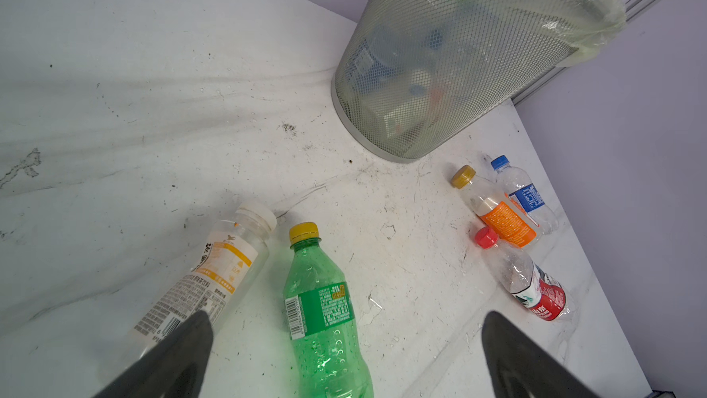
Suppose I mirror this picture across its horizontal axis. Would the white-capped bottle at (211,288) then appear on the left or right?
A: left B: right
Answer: A
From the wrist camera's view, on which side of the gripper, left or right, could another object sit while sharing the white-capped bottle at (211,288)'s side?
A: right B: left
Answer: B
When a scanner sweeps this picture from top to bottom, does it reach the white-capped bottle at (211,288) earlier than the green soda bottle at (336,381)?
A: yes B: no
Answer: A
